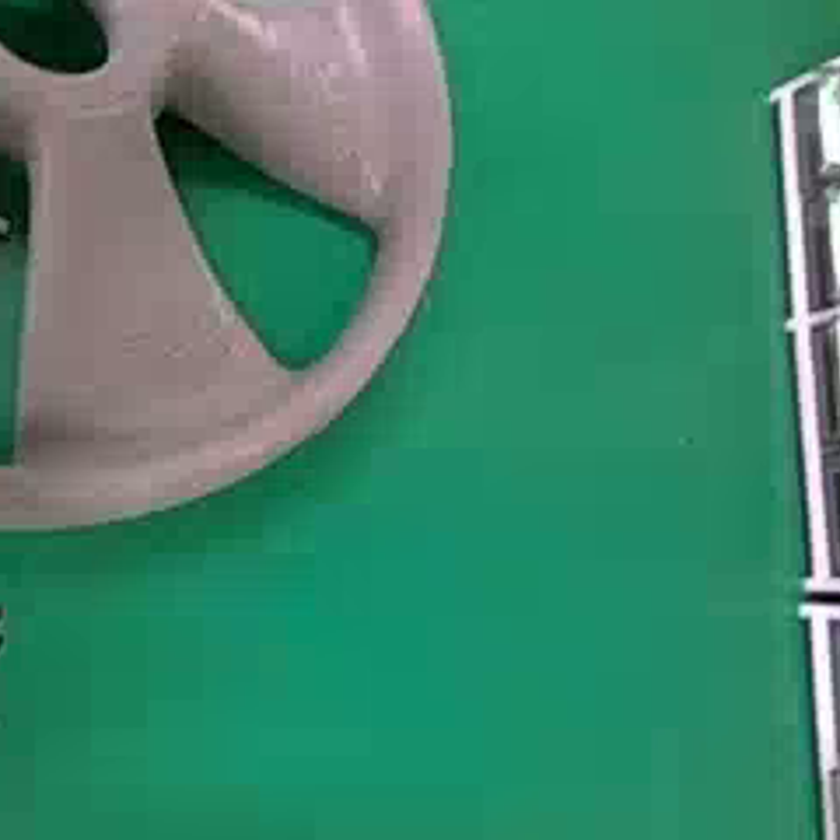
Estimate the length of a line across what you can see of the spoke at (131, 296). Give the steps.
Physical size ≈ 12.6 cm
Opposite edges: (98, 118), (158, 434)
Size in pixels = √((158 − 98)² + (434 − 118)²) = 322 px
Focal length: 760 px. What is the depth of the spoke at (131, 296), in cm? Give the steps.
Depth = focal length × physical size / size in pixels = 760 × 12.6 / 322 = 29.7 cm
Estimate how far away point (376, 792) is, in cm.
31.5
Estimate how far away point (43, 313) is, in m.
0.28
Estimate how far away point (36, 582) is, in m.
0.28
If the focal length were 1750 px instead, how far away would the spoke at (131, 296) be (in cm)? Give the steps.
Depth = focal length × physical size / size in pixels = 1750 × 12.6 / 322 = 68.5 cm
